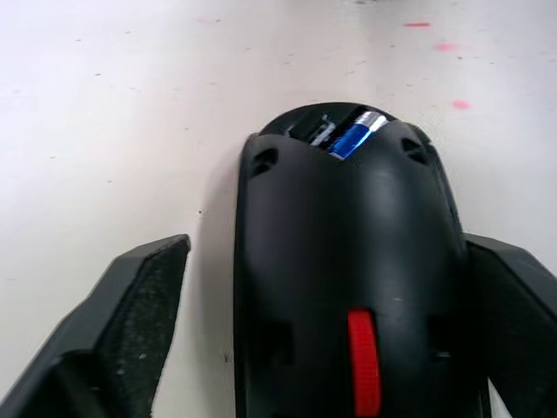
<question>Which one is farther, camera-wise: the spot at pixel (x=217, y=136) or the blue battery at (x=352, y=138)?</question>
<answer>the spot at pixel (x=217, y=136)</answer>
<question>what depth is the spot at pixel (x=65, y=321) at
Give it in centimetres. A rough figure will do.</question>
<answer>roughly 6 cm</answer>
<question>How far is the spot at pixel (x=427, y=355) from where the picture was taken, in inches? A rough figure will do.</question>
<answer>roughly 3 in</answer>
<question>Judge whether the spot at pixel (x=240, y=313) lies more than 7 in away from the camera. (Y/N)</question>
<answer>N</answer>
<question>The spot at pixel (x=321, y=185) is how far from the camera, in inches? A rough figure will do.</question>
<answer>roughly 4 in</answer>
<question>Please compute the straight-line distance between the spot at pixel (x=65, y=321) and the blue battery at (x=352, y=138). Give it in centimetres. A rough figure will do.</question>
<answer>roughly 9 cm</answer>
